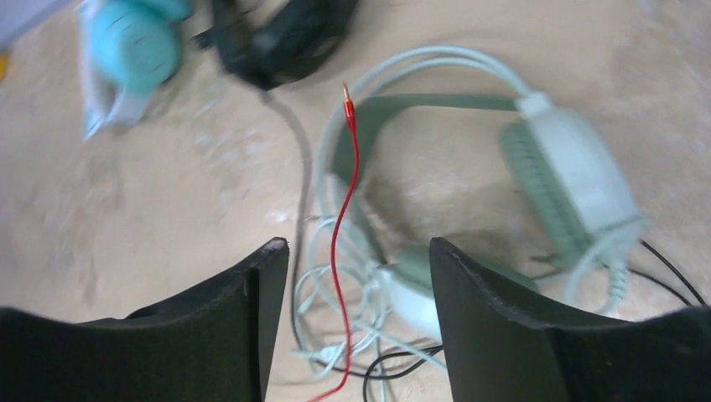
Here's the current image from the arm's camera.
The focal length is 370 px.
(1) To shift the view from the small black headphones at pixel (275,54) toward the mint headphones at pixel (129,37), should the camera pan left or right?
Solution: Left
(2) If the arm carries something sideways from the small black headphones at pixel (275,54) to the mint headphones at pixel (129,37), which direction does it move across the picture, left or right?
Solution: Left
